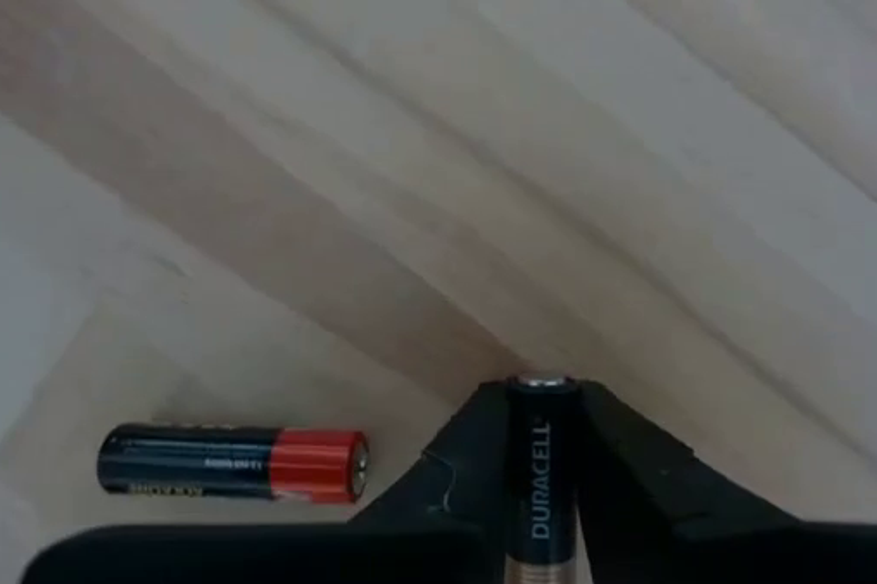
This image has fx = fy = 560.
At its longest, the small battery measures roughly 5 centimetres.
